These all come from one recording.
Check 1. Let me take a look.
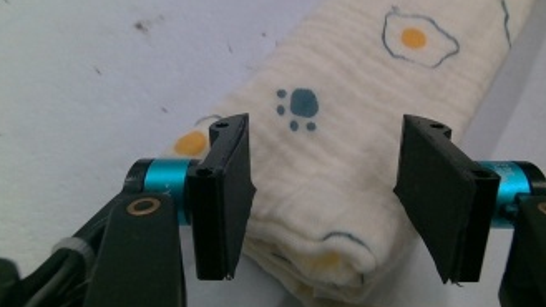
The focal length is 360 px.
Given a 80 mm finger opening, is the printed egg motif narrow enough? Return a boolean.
True

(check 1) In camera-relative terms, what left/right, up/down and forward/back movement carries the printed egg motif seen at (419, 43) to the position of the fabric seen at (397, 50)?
10 mm left, 3 mm down and 3 mm back

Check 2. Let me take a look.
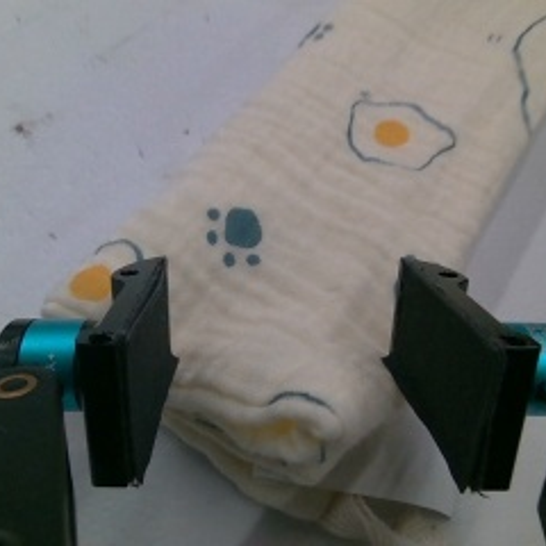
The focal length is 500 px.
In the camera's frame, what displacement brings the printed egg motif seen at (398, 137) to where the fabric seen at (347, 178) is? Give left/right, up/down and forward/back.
17 mm left, 13 mm down and 8 mm back

